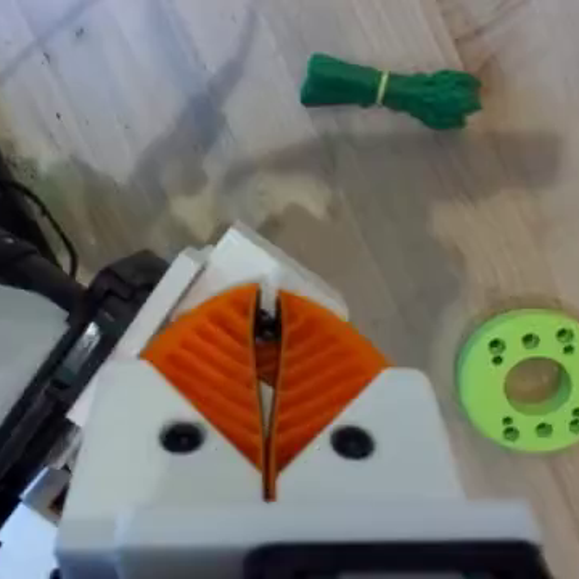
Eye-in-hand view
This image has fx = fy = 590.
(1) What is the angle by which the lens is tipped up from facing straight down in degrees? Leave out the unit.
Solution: 15
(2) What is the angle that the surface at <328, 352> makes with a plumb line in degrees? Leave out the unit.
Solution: 13
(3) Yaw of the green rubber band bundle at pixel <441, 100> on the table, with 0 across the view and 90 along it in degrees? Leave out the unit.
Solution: 9
